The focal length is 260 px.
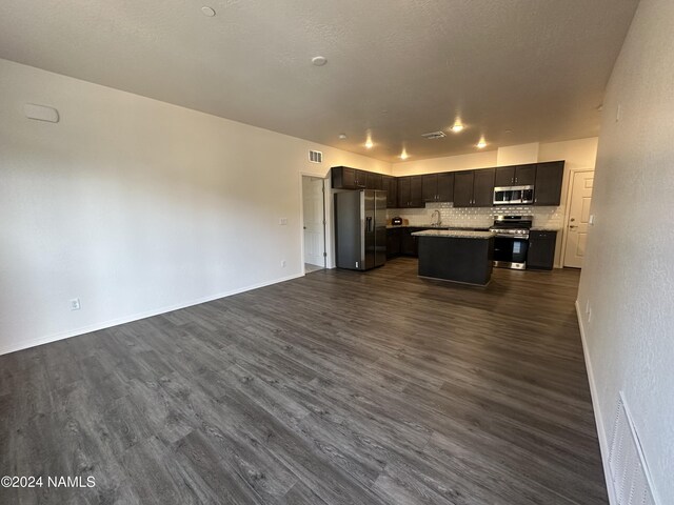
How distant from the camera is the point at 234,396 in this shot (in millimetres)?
2070

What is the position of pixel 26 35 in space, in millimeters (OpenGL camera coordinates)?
(-2610, 1830, -2227)

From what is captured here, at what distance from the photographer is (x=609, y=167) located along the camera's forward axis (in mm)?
2469

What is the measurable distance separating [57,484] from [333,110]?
4.42 meters

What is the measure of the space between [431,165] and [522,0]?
6174 mm

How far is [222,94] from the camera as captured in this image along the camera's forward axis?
3367mm

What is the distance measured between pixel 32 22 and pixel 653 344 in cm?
439

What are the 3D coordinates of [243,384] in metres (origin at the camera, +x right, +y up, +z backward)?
(-0.78, -1.10, -2.21)

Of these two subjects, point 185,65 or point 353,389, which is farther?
point 185,65

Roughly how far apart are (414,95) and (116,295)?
15.1 feet

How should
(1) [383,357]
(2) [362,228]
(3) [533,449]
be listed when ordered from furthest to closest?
(2) [362,228]
(1) [383,357]
(3) [533,449]

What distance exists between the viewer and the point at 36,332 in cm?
288

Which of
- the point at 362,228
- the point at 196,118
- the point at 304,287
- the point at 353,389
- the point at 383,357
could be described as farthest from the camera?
the point at 362,228

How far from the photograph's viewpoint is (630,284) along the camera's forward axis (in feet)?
4.70

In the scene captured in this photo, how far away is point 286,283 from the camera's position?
527 cm

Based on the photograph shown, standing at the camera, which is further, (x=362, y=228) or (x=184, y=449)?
(x=362, y=228)

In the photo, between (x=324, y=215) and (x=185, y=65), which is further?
(x=324, y=215)

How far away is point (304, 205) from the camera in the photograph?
6.88 meters

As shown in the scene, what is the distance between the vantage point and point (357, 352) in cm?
266

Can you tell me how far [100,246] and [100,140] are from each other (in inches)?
50.0

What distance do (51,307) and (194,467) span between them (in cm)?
286

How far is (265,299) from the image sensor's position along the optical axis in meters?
4.33

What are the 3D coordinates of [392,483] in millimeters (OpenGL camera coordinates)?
(290, -1212, -1387)
